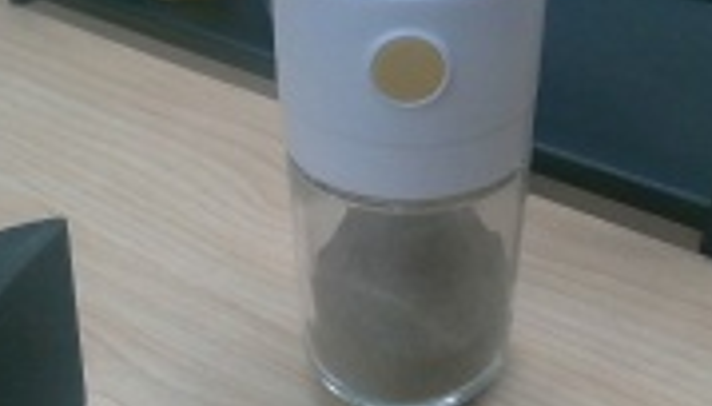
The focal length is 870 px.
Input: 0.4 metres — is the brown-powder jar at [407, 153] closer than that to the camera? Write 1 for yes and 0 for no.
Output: 1
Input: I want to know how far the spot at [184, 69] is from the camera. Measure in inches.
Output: Approximately 18 inches
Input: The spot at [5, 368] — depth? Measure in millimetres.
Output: Approximately 80 millimetres
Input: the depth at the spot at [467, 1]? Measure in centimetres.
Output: Approximately 18 centimetres
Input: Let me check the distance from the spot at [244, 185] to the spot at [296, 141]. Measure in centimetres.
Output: Approximately 15 centimetres
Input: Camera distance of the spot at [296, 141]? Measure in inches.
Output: Approximately 8 inches
